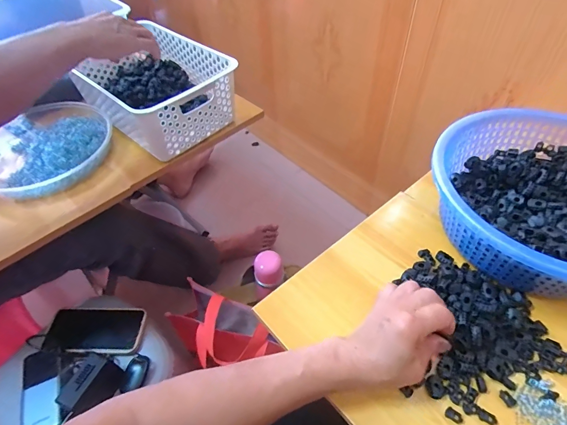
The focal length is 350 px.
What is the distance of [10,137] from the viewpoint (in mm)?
615

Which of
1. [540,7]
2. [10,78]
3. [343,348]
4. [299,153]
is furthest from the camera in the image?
[299,153]

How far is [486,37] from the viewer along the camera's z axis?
614 millimetres

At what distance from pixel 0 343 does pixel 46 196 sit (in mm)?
420

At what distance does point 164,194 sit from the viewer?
1.194 meters

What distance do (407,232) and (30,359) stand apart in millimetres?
609

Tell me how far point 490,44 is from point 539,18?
0.264ft

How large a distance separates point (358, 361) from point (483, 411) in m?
0.148

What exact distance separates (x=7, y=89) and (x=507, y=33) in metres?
0.735

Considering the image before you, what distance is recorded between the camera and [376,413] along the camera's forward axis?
34.7 cm

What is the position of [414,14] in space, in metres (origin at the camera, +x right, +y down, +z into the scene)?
(0.260, -0.394, 0.692)

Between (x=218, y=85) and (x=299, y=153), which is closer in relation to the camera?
(x=218, y=85)

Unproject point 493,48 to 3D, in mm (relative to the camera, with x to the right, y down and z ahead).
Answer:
(371, -290, 615)

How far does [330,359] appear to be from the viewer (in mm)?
318

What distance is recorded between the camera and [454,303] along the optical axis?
1.304 ft

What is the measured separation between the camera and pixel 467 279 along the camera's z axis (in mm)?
424

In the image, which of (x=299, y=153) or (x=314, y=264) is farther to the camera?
(x=299, y=153)

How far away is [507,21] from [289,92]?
0.685 meters

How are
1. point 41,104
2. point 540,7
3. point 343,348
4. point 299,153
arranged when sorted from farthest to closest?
point 299,153, point 41,104, point 540,7, point 343,348

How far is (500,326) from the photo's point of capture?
0.380 m

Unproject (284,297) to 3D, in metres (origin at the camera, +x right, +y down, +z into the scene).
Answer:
(0.002, 0.108, 0.442)

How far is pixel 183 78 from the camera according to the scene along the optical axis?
2.268 feet

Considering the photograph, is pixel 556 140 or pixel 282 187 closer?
pixel 556 140
